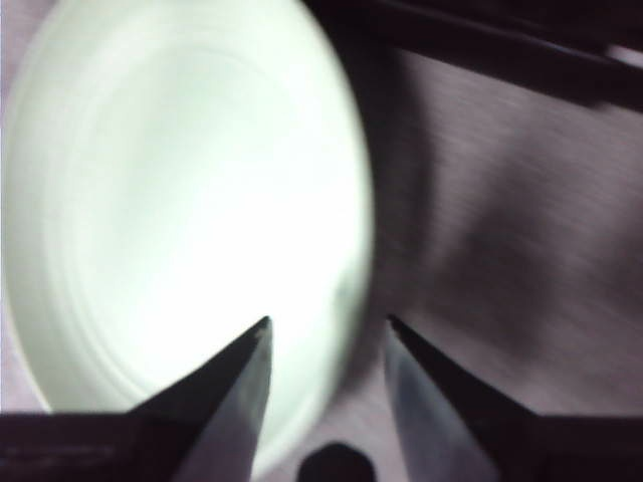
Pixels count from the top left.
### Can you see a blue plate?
No.

### What's the camera depth reading for the pale green plate at pixel <180, 220>?
19.4 cm.

